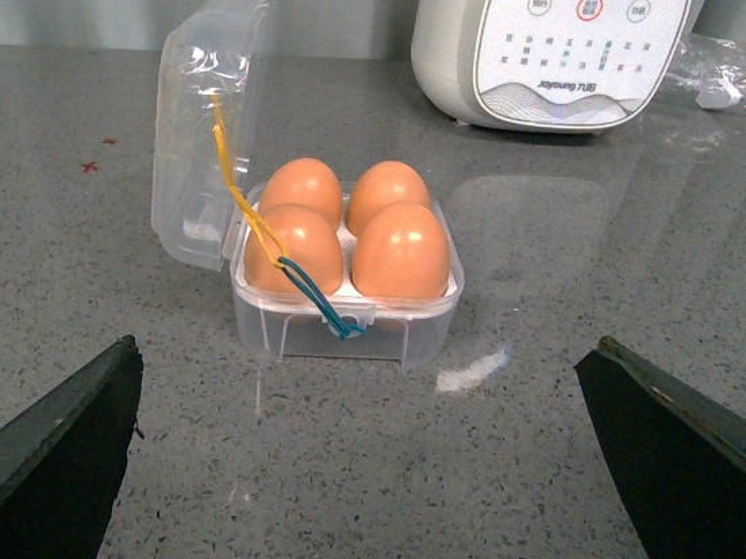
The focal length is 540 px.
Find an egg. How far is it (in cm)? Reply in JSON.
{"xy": [402, 258], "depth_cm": 21.9}
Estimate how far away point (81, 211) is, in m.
0.34
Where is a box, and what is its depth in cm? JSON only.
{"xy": [212, 56], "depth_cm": 16.9}
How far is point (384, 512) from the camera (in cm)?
18.1
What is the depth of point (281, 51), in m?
0.69
